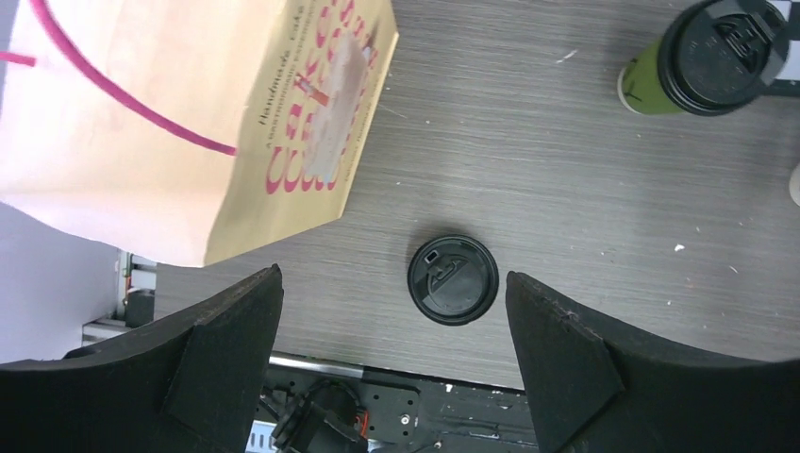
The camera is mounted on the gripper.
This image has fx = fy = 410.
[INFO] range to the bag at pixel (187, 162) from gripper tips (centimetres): 10.9
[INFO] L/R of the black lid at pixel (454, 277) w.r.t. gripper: right
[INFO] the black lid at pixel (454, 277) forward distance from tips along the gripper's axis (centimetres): 15.2
